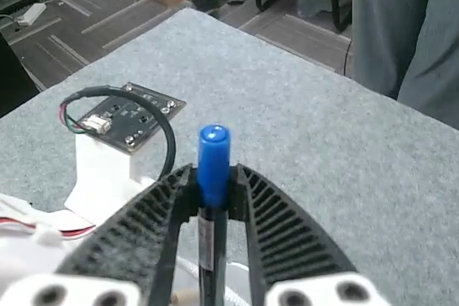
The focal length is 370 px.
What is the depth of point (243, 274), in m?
0.374
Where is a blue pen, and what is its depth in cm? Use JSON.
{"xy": [215, 136], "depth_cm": 12.1}
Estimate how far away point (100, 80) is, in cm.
60.3
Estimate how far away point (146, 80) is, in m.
0.589
